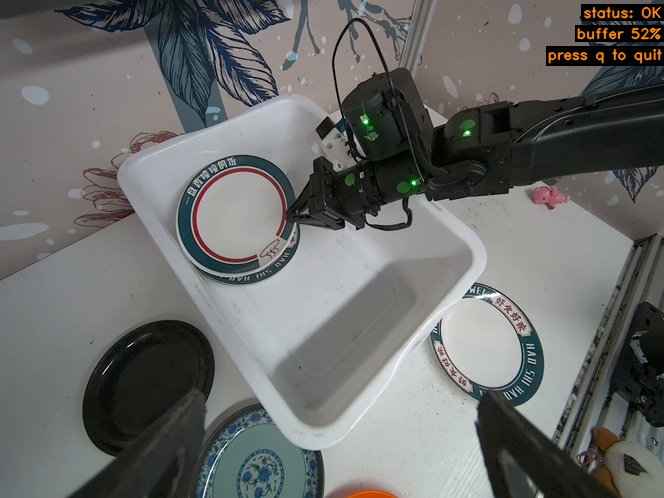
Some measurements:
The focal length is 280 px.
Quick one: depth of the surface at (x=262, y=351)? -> ~0.414 m
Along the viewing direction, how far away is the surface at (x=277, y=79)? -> ~0.584 m
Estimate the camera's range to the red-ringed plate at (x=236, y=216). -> ~0.454 m
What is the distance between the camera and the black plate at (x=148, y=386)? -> ~0.378 m
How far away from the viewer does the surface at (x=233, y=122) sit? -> ~0.451 m
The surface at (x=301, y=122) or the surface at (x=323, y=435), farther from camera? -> the surface at (x=301, y=122)
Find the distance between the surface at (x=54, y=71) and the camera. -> ~0.357 m
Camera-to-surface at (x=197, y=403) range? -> ~0.092 m
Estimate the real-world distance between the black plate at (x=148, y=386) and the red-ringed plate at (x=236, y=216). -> ~0.247 m
